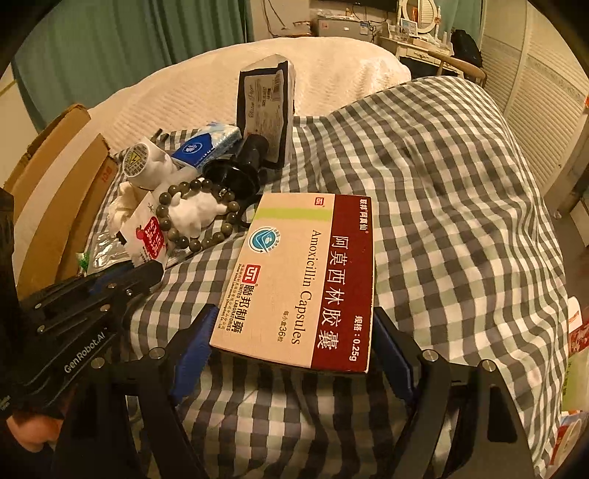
Q: Quick one: the surface at (475, 286) or the surface at (115, 201), which is farther out from the camera?
A: the surface at (115, 201)
Q: Measure the surface at (142, 81) to the surface at (115, 201), straight line.
A: 49.4 cm
Q: Does the gap between the lens and the surface at (162, 259) exceed 8 cm?
A: yes
Q: In this image, which is closer: the surface at (239, 409) or the surface at (304, 162)?
A: the surface at (239, 409)
